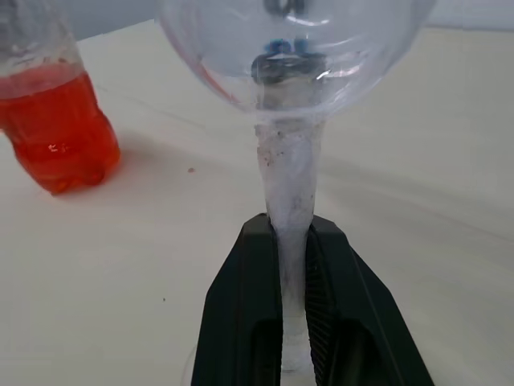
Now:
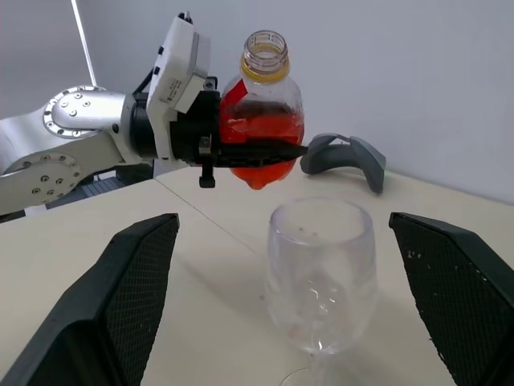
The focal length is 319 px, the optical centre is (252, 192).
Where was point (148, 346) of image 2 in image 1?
on the gripper
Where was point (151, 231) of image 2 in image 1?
on the gripper
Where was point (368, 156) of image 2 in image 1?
out of view
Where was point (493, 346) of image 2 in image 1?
on the gripper
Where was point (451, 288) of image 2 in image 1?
on the gripper
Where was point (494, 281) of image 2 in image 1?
on the gripper
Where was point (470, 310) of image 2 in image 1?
on the gripper
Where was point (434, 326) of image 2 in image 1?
on the gripper
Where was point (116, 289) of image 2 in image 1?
on the gripper
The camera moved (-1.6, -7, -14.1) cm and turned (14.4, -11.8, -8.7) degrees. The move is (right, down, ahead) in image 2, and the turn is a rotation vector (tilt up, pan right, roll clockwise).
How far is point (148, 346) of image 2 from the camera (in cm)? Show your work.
In image 1: it moves with the camera, so can't triangulate
Estimated depth ≈ 7.5 cm
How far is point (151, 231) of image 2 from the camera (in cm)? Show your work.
In image 1: it moves with the camera, so can't triangulate
Estimated depth ≈ 8.2 cm
